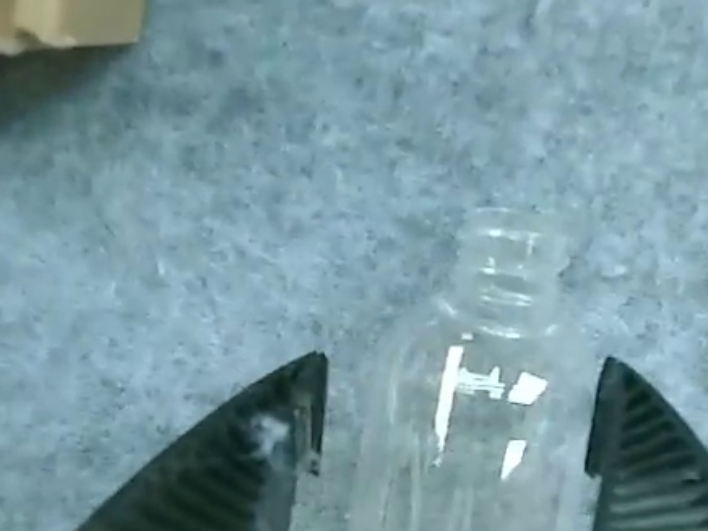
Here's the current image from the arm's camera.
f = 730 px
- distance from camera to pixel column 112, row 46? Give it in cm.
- I'd estimate 13.7 cm.
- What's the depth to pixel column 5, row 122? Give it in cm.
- That's 14.2 cm.
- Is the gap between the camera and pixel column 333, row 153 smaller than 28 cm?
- Yes
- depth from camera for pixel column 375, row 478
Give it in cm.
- 15.4 cm, roughly.
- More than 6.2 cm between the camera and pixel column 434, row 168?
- Yes
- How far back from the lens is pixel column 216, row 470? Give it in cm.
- The depth is 10.0 cm.
